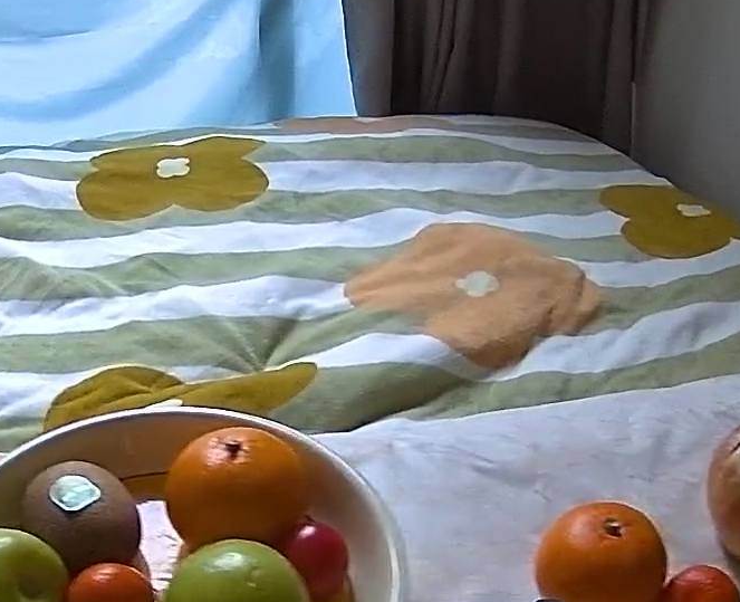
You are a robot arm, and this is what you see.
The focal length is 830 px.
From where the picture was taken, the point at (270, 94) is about 1.64 metres away.
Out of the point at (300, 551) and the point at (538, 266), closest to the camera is the point at (300, 551).
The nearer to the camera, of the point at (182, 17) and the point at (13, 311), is the point at (13, 311).
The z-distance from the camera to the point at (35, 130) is 1.50 metres.
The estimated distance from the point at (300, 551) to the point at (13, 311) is 0.67 metres.
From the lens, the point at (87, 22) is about 1.45 metres away.
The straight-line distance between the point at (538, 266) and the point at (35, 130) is 1.03 metres.
